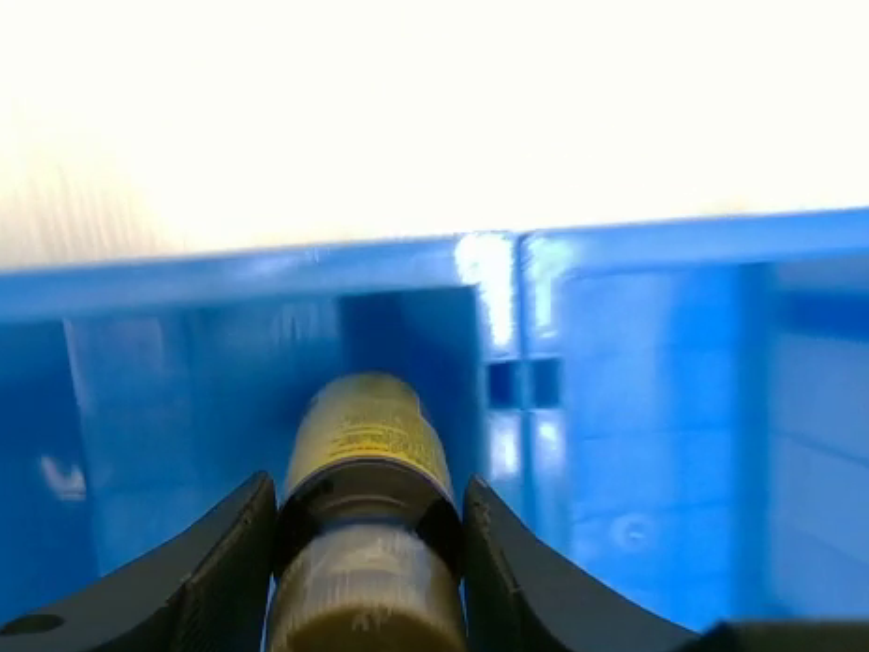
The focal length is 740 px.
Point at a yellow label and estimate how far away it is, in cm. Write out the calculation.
Location: (366, 416)
Edges: (298, 431), (436, 435)
Apparent size = √((436 - 298)² + (435 - 431)²) = 138 px
Actual size ≈ 3.3 cm
Depth = focal length × actual size / apparent size = 740 × 3.3 / 138 = 17.7 cm
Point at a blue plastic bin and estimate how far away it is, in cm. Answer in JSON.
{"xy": [740, 414], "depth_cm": 30.1}
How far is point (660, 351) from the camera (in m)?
0.292
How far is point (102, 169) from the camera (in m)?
0.257
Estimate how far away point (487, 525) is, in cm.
11.2
